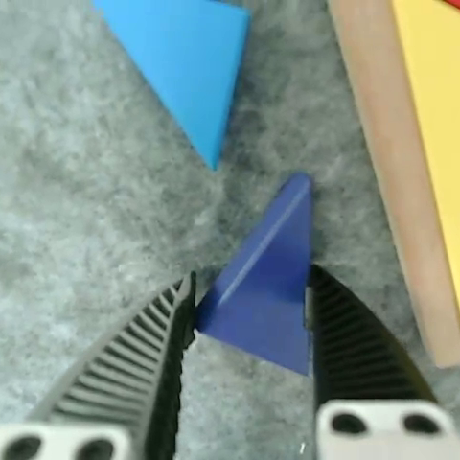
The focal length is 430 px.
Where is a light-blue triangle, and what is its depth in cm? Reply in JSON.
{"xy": [185, 43], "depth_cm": 8.1}
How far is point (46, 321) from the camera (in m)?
0.120
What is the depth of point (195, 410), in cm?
14.0
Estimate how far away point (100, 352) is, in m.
0.091
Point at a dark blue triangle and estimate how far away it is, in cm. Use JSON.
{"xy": [253, 309], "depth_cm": 11.0}
